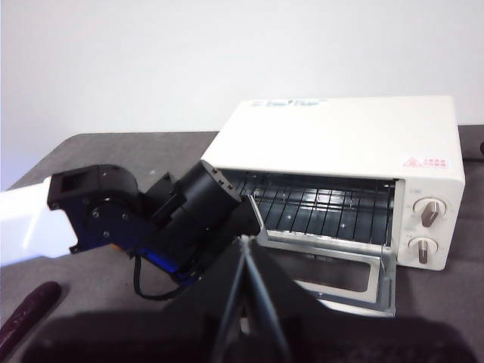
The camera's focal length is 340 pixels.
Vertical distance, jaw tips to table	39.2 centimeters
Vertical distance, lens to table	49.5 centimeters
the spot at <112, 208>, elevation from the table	32.3 centimeters
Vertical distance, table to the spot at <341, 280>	0.0 centimeters
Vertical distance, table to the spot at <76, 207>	33.3 centimeters
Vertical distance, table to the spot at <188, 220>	28.5 centimeters
